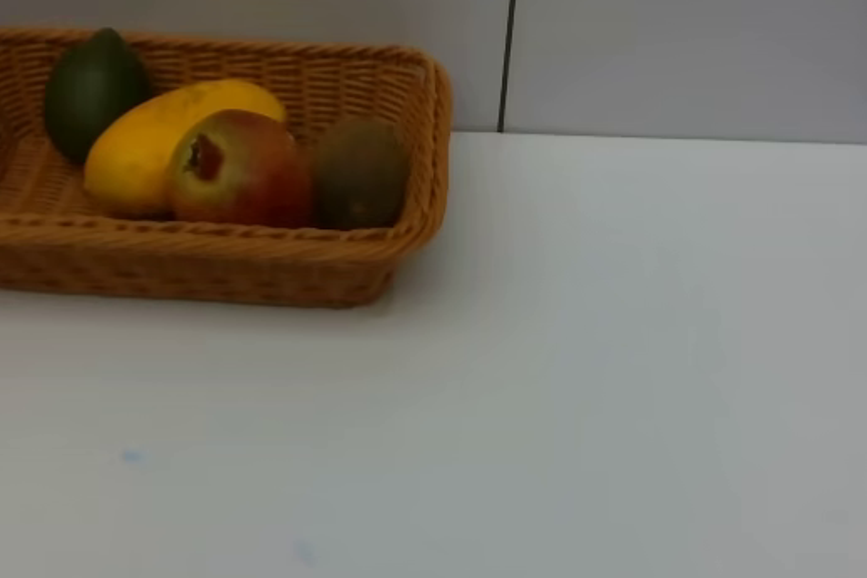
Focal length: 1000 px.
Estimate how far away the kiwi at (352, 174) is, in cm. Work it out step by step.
Physical span ≈ 5.3 cm
Edges: (313, 174), (409, 174)
Apparent span = 409 − 313 = 96 px
Distance = focal length × physical span ÷ apparent span = 1000 × 5.3 ÷ 96 = 55.2 cm
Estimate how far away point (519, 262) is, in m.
0.589
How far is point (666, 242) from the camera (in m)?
0.606
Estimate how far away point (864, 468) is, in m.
0.489
